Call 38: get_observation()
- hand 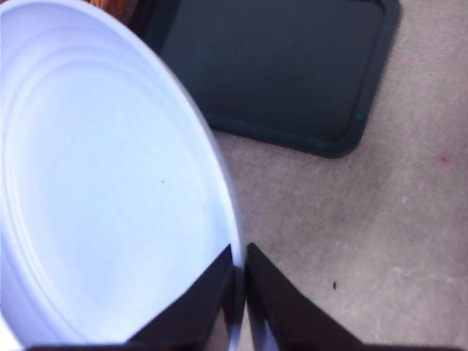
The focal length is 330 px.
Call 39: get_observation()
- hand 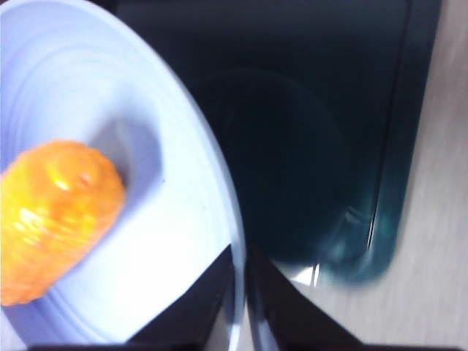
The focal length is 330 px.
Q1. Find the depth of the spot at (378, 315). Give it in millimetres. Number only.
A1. 178

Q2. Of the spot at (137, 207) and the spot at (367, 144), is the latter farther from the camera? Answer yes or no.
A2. yes

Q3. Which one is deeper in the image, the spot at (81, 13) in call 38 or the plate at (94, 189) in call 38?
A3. plate at (94, 189) in call 38

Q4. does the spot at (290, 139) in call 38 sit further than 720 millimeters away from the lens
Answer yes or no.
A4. no

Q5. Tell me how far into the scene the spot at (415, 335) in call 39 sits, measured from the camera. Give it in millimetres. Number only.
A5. 171

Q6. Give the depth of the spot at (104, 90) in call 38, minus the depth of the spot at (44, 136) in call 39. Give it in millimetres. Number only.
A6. -27

